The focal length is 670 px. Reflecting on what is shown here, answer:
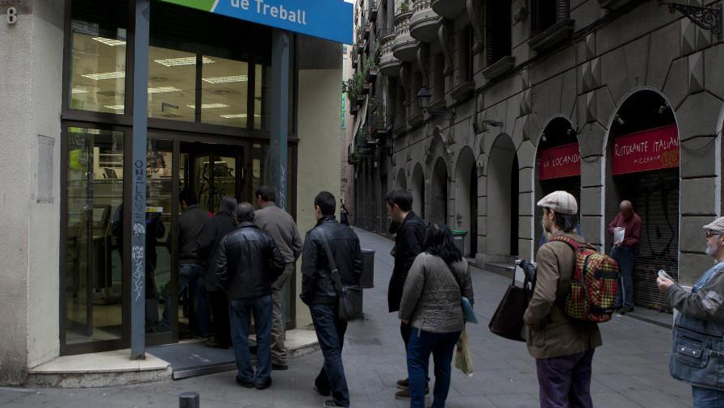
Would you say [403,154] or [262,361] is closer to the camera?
[262,361]

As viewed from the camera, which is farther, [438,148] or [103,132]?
[438,148]

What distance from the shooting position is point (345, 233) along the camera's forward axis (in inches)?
237

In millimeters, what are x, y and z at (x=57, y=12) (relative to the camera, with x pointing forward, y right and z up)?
(6656, -2983, 1881)

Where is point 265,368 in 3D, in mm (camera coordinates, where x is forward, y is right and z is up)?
(6477, -922, -1574)

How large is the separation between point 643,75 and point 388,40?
19.4 m

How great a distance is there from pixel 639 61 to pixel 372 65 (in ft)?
83.4

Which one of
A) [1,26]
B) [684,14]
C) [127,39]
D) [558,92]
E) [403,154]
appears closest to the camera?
[1,26]

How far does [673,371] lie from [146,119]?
540 cm

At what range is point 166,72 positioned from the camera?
8.04 m

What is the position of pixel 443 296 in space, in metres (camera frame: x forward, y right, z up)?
(5.23, 0.64, -0.73)

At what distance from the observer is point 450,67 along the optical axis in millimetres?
22001

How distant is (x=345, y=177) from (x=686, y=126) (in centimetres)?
5057

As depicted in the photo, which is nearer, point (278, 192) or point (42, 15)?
point (42, 15)

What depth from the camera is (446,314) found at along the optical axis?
522cm

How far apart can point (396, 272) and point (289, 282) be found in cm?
303

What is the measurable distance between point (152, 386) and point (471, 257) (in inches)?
602

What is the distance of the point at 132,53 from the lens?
7.42 m

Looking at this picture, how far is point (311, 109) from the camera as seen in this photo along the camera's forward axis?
9008 mm

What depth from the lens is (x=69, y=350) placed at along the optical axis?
7006 mm

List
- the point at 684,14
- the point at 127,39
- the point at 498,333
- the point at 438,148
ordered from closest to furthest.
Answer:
the point at 498,333 < the point at 127,39 < the point at 684,14 < the point at 438,148

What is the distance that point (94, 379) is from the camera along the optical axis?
21.1 ft

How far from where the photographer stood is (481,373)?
23.7 feet
